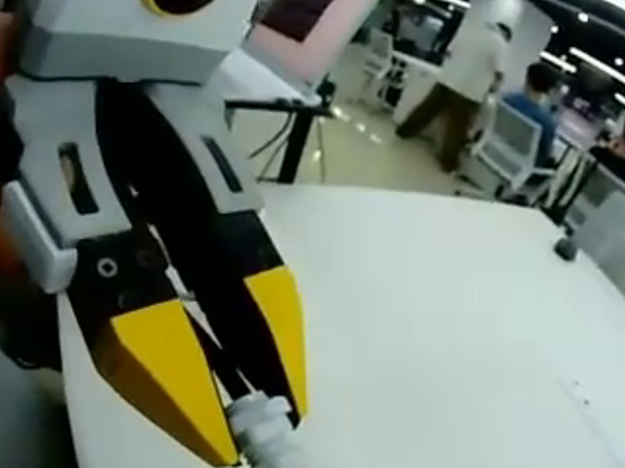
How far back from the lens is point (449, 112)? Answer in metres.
approx. 3.46 meters

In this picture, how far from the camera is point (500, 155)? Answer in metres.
approx. 2.70 meters

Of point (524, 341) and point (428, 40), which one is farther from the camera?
point (428, 40)

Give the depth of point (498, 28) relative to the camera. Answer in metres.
approx. 2.90 meters

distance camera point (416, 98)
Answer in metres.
approx. 3.94 meters

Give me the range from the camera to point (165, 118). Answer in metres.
approx. 0.13 meters

